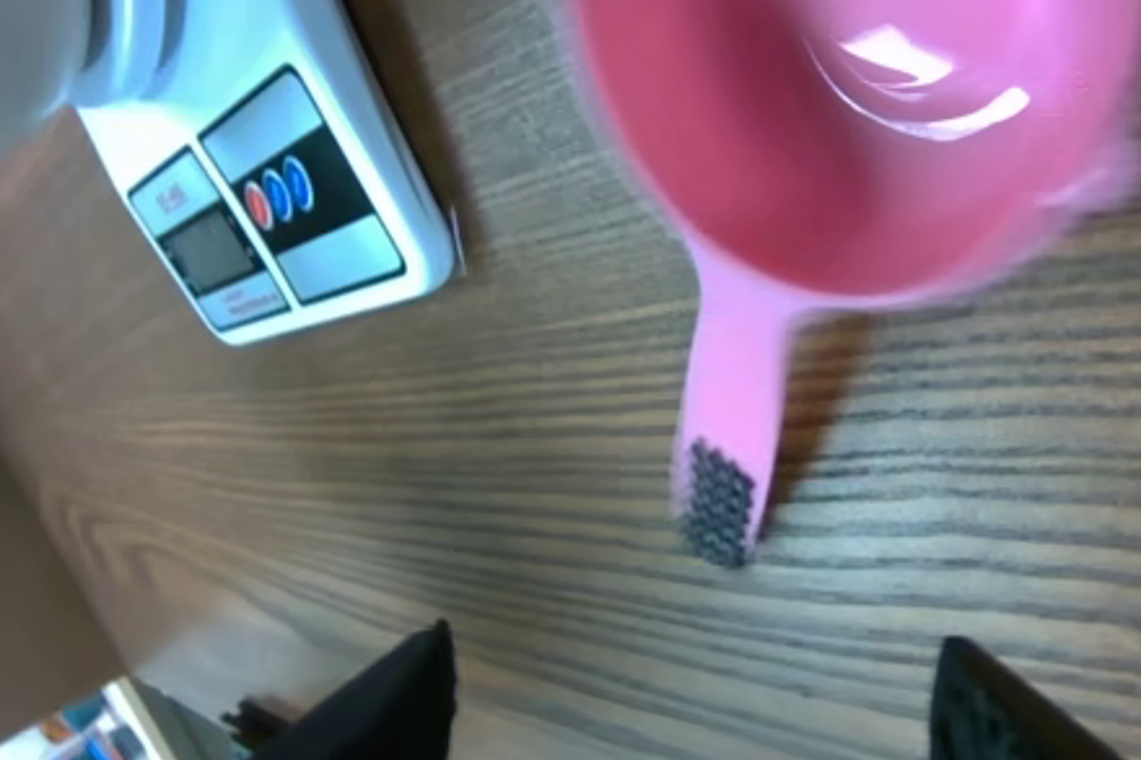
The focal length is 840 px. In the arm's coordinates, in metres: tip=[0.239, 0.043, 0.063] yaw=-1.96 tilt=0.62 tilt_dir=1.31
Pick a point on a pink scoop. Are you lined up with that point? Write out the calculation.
Pink scoop: pixel (862, 58)
Where the gripper would land if lowered straight down: (945, 392)
Error right in the picture ≈ -0.018 m
Error up in the picture ≈ 0.056 m
Picture right, in the arm's axes = (cos(yaw), sin(yaw)) = (cos(-1.96), sin(-1.96)) = (-0.379, -0.925)
Picture up, in the arm's axes = (-sin(yaw), cos(yaw)) = (0.925, -0.379)
Move = error right · picture right + error up · picture up = -0.018 · (-0.379, -0.925) + 0.056 · (0.925, -0.379) = (0.059, -0.005) m
Goal = tip + move = (0.239, 0.043) + (0.059, -0.005) = (0.298, 0.038) m
Length of the move = √(0.059² + (-0.005)²) = 0.059 m
Lined up (within 0.02 m)? 0.059 ≥ 0.02, so no
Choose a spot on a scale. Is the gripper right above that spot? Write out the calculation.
Scale: pixel (239, 123)
Where the gripper would land if lowered straight down: (945, 392)
Error right in the picture ≈ -0.190 m
Error up in the picture ≈ 0.027 m
Picture right, in the arm's axes = (cos(yaw), sin(yaw)) = (cos(-1.96), sin(-1.96)) = (-0.379, -0.925)
Picture up, in the arm's axes = (-sin(yaw), cos(yaw)) = (0.925, -0.379)
Move = error right · picture right + error up · picture up = -0.190 · (-0.379, -0.925) + 0.027 · (0.925, -0.379) = (0.097, 0.166) m
Goal = tip + move = (0.239, 0.043) + (0.097, 0.166) = (0.336, 0.209) m
Length of the move = √(0.097² + 0.166²) = 0.192 m
Lined up (within 0.02 m)? 0.192 ≥ 0.02, so no
